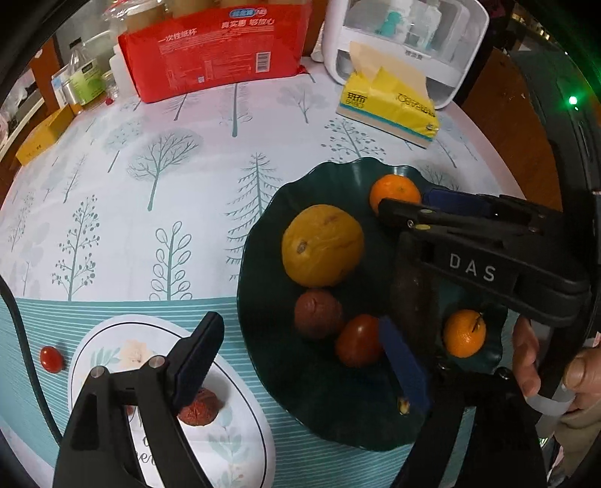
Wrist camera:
Looking at the point at column 242, row 172 and the point at column 342, row 345, what sits nearer the lens is the point at column 342, row 345.
In this photo, of the point at column 326, row 111 and the point at column 138, row 197, the one closer to the camera is the point at column 138, row 197.
Measured from the camera, the point at column 470, row 320 is 5 inches away.
The distance between the lens and the point at column 201, row 363 is 3 inches.
